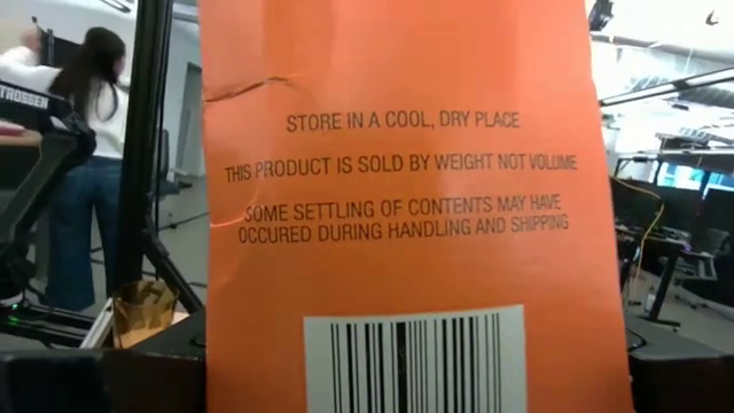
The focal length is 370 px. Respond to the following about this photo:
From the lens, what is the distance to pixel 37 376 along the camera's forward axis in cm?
3.5

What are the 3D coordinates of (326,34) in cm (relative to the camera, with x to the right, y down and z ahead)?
(-0.5, -2.5, 5.4)

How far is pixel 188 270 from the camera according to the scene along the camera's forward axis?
304.0 centimetres

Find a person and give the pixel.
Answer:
[79, 172]

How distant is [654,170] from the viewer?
14.583ft

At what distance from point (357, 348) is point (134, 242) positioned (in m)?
0.668

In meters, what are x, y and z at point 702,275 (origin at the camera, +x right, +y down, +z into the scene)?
(4.286, 0.842, 4.637)

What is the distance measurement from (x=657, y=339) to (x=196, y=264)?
3504mm

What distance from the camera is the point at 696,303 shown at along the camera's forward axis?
4808mm

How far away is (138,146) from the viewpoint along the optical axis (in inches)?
22.74

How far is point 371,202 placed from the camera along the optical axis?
0.170ft

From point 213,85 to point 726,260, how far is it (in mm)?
6292

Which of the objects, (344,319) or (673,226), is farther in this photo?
(673,226)

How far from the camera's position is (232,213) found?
0.055 metres

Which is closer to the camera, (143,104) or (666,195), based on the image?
(143,104)

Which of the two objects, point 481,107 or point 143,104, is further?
point 143,104

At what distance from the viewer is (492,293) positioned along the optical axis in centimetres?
5.3

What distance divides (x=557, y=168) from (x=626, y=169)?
18.143ft
